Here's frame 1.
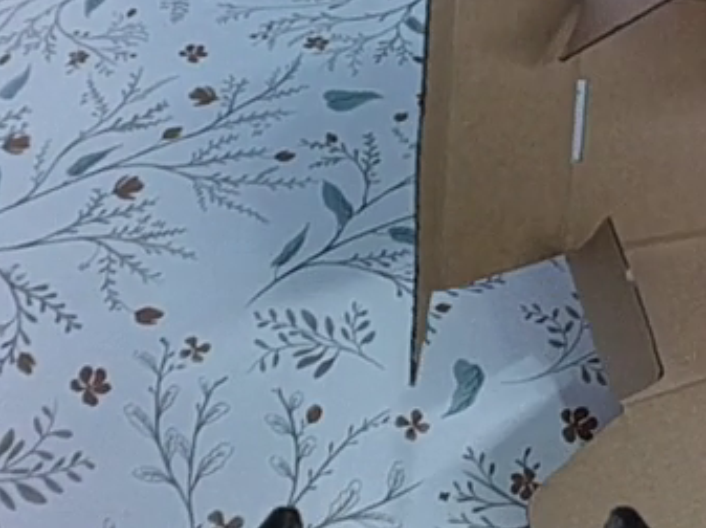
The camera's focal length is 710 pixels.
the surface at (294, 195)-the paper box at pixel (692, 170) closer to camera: the paper box at pixel (692, 170)
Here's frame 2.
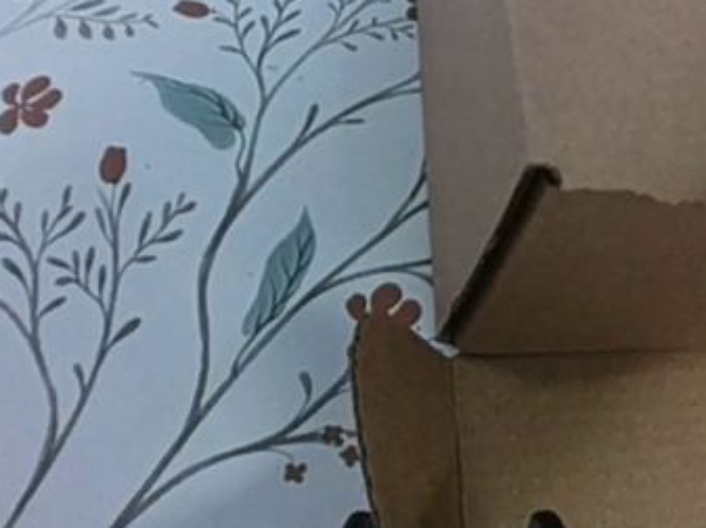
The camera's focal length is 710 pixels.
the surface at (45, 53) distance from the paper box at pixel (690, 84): 14.5 centimeters
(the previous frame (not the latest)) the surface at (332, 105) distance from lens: 38.4 centimeters
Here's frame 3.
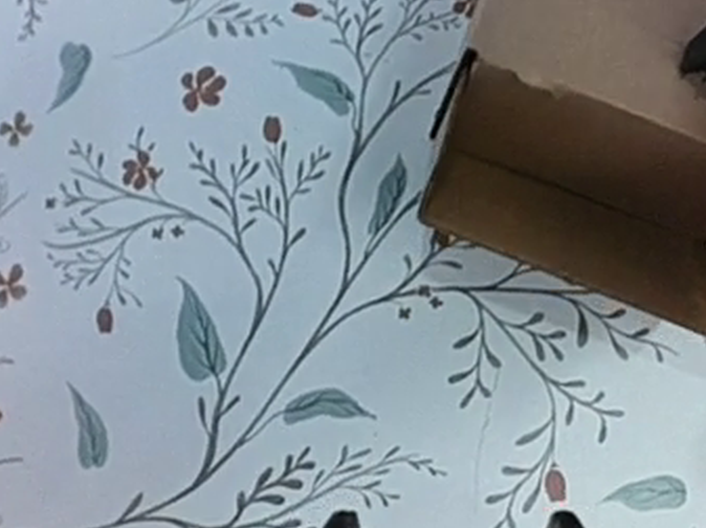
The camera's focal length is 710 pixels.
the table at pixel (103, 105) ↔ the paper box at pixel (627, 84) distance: 17.1 centimeters
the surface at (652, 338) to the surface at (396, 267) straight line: 9.0 centimeters
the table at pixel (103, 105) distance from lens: 23.4 centimeters
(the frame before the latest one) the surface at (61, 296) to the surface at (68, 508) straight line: 4.1 centimeters
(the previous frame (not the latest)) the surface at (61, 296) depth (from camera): 13.4 centimeters
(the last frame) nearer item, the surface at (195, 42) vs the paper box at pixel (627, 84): the paper box at pixel (627, 84)
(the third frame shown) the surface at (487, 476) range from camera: 21.2 centimeters
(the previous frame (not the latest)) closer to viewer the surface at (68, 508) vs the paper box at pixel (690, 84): the paper box at pixel (690, 84)
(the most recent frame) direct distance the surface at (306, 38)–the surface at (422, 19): 4.4 centimeters
